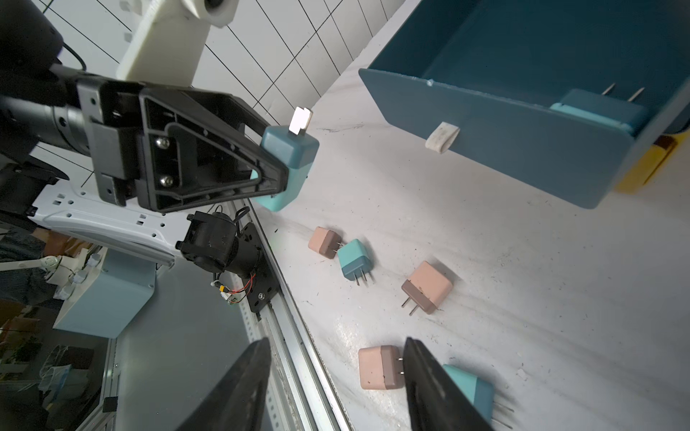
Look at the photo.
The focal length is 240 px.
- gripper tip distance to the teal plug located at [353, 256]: 0.273 m
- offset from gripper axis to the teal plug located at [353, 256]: right: 0.022 m, then down: 0.128 m
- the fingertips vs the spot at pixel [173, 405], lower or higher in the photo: higher
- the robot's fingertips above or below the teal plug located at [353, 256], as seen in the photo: below
